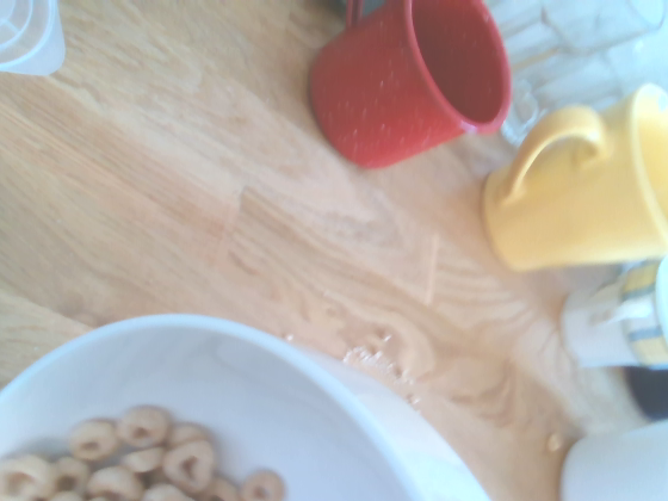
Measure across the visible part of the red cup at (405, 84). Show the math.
Physical span ≈ 10.6 cm
Edge pixels: (309, 84), (511, 84)
Span in pixels = 511 - 309 = 202 px
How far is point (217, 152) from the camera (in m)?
0.35
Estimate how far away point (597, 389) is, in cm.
55.8
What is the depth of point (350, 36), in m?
0.37
